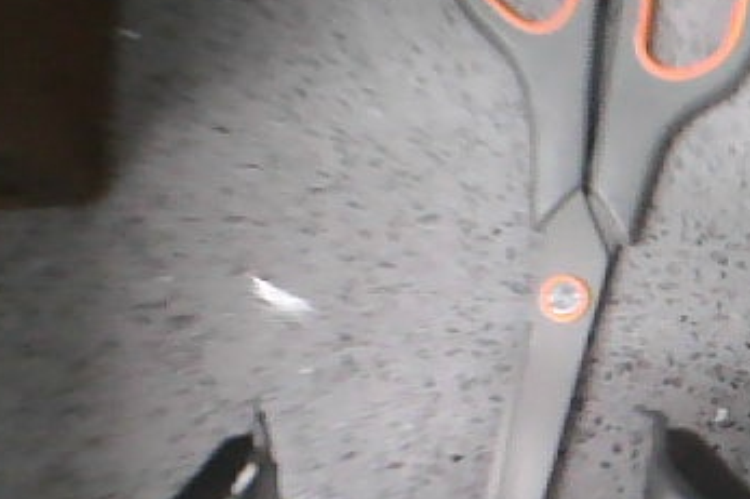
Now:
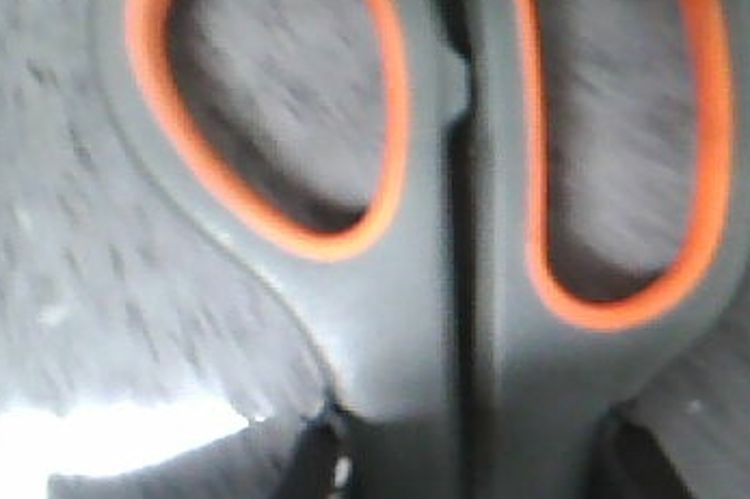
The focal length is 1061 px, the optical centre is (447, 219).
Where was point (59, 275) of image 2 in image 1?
[431, 73]
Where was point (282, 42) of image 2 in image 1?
out of view
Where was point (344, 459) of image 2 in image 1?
on the gripper
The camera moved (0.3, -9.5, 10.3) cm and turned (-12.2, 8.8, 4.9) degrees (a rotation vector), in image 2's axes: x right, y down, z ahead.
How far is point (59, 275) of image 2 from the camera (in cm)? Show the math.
Same point in image 1: (431, 73)
Lens distortion: small
Without the rotation = (431, 73) rotated by (12.2, -8.8, -4.9) degrees = (237, -163)
Shift in y = -163 - 275 = -438 px
Pixels from centre = -163 - 219 = -382 px
Depth = (focal length · move down - pixels from centre · move ahead) / shift = (1061 · (-9.5) - (-382) · 10.3) / (-438) = (-10079.5 - (-3934.6)) / (-438) = -6144.9 / (-438) = 14.0 cm
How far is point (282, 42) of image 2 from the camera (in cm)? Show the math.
Same point in image 1: out of view, so can't triangulate
Depth by eye ≈ 13.8 cm
